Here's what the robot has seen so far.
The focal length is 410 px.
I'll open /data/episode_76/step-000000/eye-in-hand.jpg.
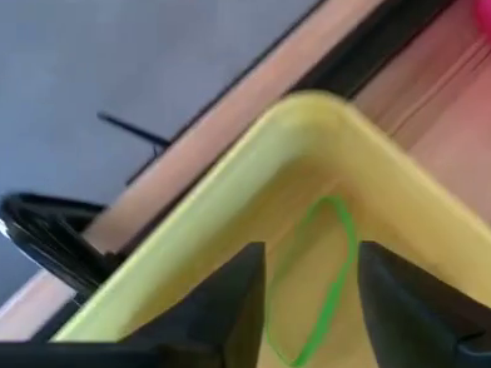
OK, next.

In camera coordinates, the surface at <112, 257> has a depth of 0.18 m.
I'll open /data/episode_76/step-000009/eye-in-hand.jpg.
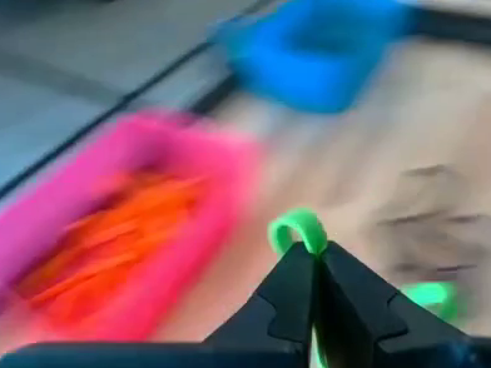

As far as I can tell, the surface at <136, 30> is 2.77 m from the camera.
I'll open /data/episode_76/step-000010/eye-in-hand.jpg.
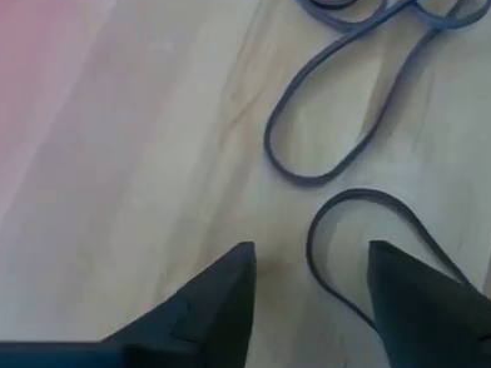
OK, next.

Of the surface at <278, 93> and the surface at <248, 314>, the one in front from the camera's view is the surface at <248, 314>.
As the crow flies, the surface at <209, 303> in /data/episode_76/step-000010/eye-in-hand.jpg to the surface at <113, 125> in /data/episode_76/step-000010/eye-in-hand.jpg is 0.08 m.
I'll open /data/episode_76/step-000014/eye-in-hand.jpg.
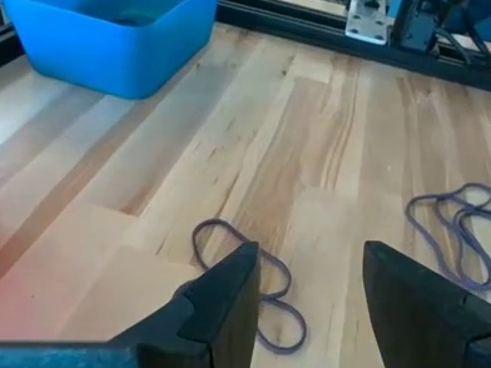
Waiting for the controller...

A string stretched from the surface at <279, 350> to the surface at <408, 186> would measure 0.18 m.
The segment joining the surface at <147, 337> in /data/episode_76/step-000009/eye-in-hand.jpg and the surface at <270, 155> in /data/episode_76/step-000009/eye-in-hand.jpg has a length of 0.20 m.
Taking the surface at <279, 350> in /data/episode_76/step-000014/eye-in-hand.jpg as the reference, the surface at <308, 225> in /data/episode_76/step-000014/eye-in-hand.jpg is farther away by 0.07 m.
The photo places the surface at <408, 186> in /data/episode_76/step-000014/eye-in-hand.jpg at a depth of 0.31 m.
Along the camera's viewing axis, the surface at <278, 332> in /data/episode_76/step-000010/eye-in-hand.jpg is 0.11 m out.
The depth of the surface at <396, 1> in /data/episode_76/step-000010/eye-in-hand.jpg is 0.13 m.
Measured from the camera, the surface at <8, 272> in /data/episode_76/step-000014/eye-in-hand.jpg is 0.22 m away.
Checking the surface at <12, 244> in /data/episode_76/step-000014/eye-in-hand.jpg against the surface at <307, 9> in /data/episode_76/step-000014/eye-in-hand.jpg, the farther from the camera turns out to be the surface at <307, 9> in /data/episode_76/step-000014/eye-in-hand.jpg.
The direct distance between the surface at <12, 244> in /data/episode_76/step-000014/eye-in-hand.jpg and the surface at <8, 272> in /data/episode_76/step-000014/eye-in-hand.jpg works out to 0.02 m.
